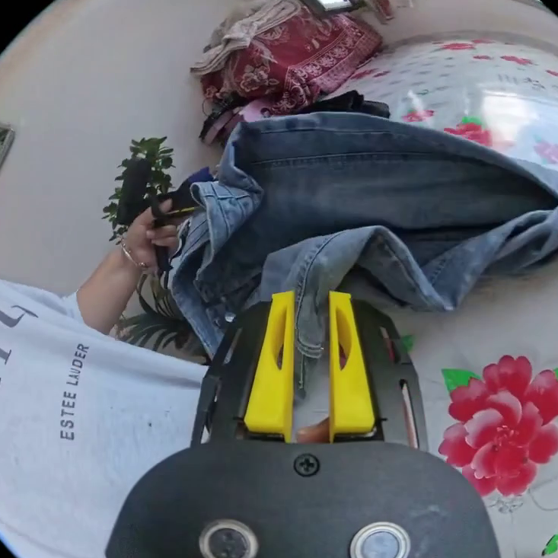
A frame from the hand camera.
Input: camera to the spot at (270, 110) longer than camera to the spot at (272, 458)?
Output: Yes
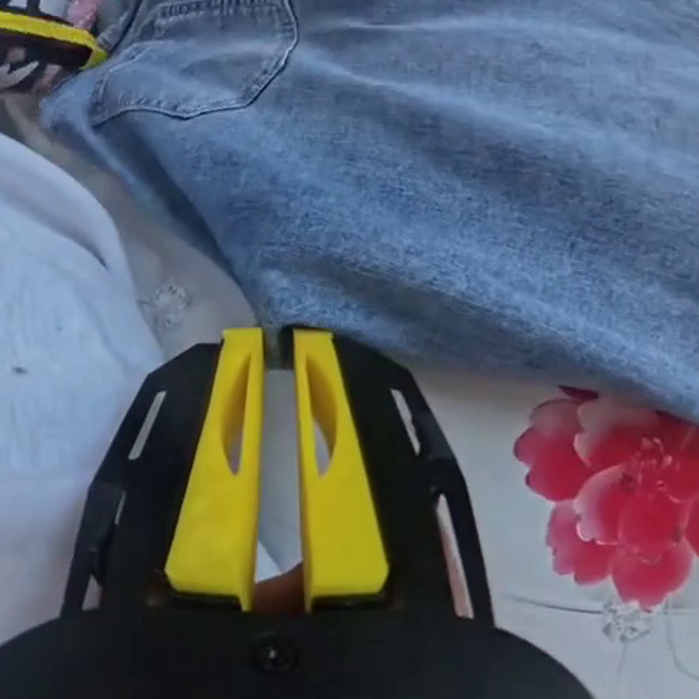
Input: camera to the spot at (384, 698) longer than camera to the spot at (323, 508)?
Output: No
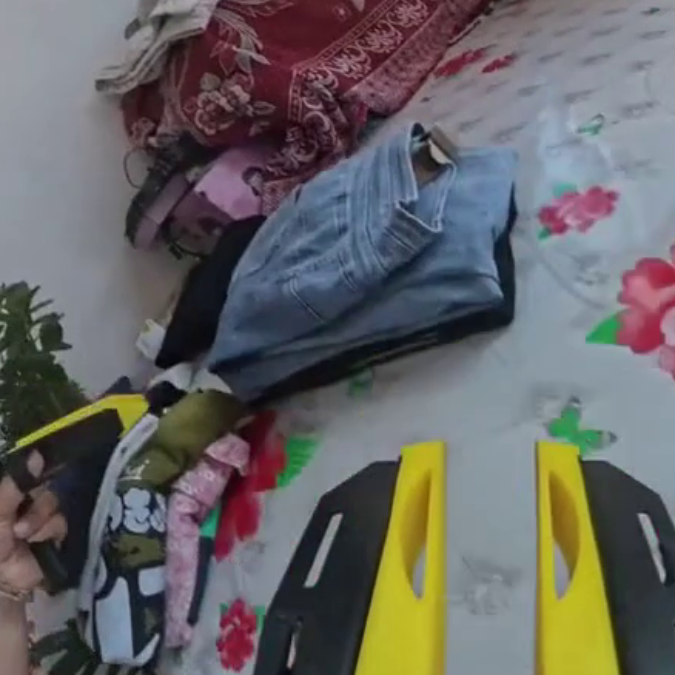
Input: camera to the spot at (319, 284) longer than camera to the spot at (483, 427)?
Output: Yes
